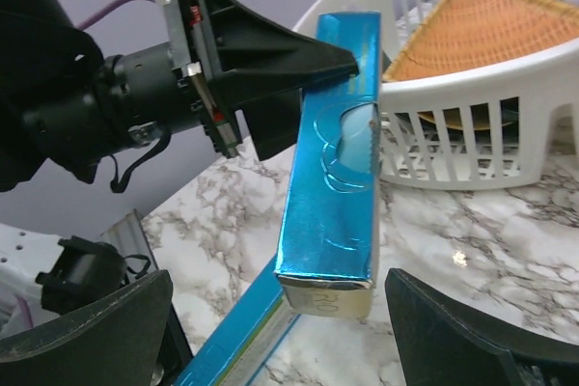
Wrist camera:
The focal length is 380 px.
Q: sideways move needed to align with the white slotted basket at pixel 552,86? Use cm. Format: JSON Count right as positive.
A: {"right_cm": 20.2}
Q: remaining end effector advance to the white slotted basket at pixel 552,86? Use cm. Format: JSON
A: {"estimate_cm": 18.0}
